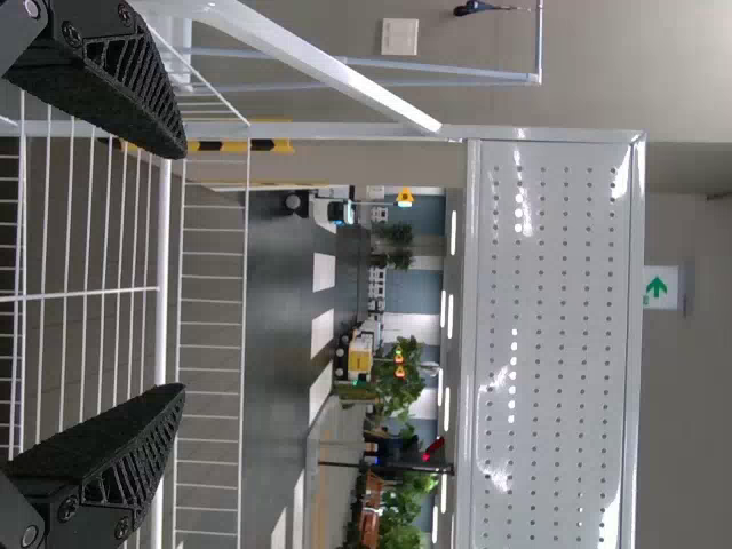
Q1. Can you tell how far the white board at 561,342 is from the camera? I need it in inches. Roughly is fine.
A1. approximately 19 in

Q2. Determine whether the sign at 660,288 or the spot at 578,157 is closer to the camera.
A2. the spot at 578,157

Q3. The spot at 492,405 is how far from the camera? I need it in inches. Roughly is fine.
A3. approximately 19 in

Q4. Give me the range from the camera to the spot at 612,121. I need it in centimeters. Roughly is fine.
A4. approximately 144 cm

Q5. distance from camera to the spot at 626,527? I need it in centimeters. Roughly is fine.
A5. approximately 49 cm

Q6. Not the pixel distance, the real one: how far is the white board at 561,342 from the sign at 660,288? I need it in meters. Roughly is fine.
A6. approximately 2.27 m

